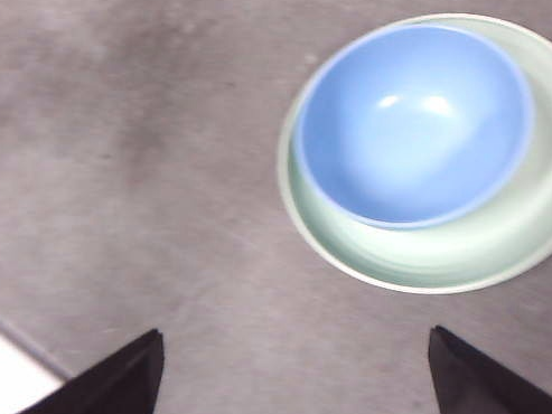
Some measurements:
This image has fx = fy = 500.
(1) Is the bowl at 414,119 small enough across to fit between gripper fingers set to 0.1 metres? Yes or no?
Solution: no
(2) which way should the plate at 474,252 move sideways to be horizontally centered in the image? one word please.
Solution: left
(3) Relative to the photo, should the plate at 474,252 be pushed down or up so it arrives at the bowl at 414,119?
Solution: up
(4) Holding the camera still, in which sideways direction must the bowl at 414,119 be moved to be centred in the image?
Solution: left
